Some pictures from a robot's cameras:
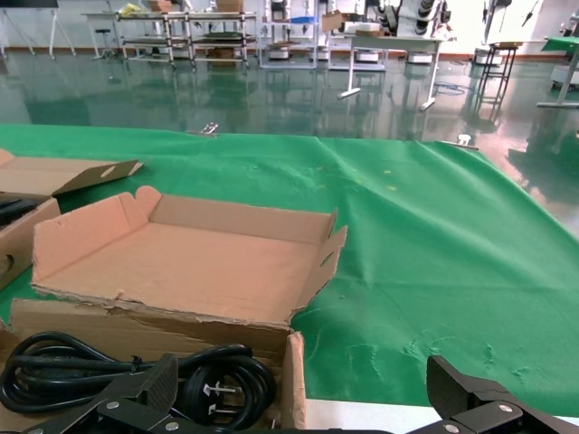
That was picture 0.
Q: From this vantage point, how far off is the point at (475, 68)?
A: The depth is 4.22 metres.
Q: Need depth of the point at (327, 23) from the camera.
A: The depth is 3.08 metres.
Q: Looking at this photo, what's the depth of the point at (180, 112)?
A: The camera is 3.04 metres from the point at (180, 112).
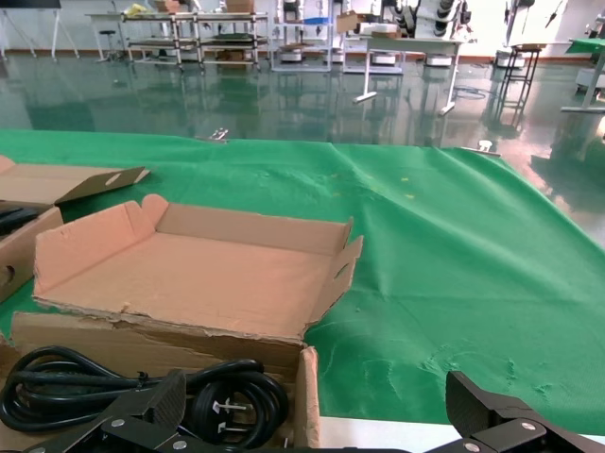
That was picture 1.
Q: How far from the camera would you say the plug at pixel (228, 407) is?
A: It's roughly 0.23 metres from the lens.
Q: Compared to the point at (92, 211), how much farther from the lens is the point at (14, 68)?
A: Depth difference is 4.06 metres.
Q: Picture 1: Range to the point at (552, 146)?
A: I'd estimate 2.52 metres.
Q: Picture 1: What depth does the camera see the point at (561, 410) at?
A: Roughly 0.26 metres.
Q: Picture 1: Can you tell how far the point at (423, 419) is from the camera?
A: I'd say 0.25 metres.
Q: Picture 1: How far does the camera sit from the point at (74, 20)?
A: It's roughly 4.91 metres from the lens.
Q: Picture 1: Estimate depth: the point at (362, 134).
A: The point at (362, 134) sits about 2.68 metres away.
